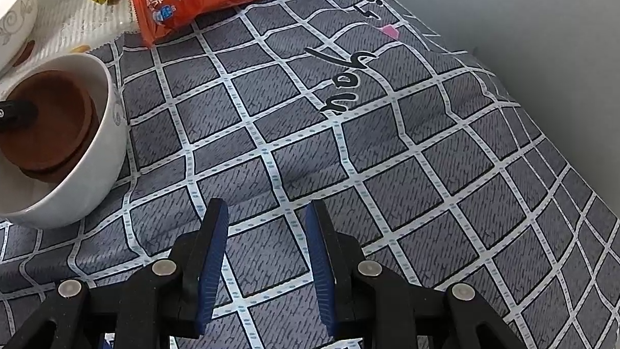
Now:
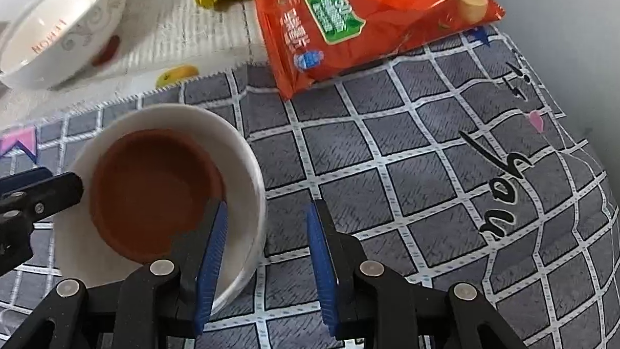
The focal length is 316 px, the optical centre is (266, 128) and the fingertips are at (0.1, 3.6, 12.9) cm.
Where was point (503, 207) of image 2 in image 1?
[345, 91]
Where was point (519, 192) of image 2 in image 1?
[362, 78]
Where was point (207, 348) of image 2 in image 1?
[87, 249]
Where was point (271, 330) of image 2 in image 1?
[133, 217]
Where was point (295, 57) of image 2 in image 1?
[154, 14]
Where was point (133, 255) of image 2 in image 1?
[32, 170]
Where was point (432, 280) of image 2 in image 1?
[272, 154]
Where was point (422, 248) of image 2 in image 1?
[263, 132]
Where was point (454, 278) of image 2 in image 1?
[297, 151]
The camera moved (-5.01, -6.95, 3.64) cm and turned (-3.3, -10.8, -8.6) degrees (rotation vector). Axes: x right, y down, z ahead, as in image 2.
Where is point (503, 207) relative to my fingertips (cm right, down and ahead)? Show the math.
In image 1: (345, 91)
Lens distortion: too large to triangulate
Depth by eye ~ 14.2 cm
Right of the camera ~ 13.8 cm
Down from the camera ~ 4.6 cm
Offset = (right, down, depth) - fingertips = (13.8, 4.6, 14.2) - (0.1, 3.6, 12.9) = (13.7, 1.0, 1.3) cm
If I closed now, would that point be between the fingertips? no
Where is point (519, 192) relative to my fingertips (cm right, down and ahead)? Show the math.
In image 1: (362, 78)
Lens distortion: too large to triangulate
Depth by eye ~ 14.2 cm
Right of the camera ~ 15.2 cm
Down from the camera ~ 3.9 cm
Offset = (right, down, depth) - fingertips = (15.2, 3.9, 14.2) - (0.1, 3.6, 12.9) = (15.1, 0.3, 1.3) cm
If I closed now, would that point be between the fingertips? no
